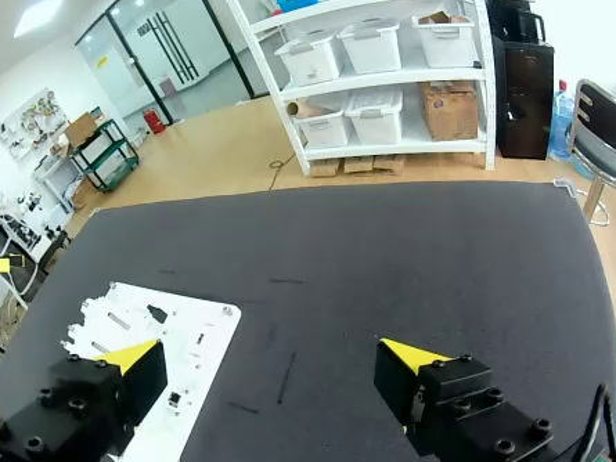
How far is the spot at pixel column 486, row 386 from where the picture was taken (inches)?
roughly 2.6 inches
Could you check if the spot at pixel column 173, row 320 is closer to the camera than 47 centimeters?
yes
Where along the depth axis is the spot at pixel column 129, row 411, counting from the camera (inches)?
roughly 2.6 inches
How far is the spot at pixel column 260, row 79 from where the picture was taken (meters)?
roughly 2.841 meters
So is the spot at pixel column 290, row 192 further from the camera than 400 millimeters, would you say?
yes
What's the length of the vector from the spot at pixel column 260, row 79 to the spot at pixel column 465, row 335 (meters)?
roughly 3.192 meters
